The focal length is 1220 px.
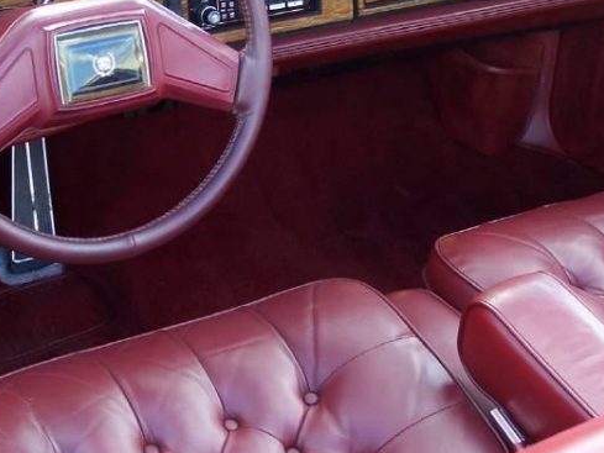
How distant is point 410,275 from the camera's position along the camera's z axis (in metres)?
2.71

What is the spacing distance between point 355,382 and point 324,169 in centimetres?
123

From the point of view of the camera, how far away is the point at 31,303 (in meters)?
2.49

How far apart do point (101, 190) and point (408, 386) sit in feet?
3.96

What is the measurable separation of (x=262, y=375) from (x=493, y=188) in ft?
4.50

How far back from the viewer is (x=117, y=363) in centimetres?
166

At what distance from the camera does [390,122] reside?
2878mm

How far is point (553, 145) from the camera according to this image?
9.47ft

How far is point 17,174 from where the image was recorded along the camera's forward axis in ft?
7.40

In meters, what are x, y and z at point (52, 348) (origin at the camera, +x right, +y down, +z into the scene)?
(-0.50, 0.25, 2.44)

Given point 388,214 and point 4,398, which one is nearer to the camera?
point 4,398

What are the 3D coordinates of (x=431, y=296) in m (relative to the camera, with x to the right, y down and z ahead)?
(0.20, 0.11, 1.91)

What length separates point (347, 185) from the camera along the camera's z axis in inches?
112

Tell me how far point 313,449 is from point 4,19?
77 cm

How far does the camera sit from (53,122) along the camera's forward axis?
161cm

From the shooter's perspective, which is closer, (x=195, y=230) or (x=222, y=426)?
(x=222, y=426)

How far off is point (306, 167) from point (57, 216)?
588 millimetres

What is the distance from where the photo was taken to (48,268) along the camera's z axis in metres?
2.51

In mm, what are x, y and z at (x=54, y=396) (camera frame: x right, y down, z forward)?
(-323, 224, 1593)

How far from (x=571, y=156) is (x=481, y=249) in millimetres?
1040
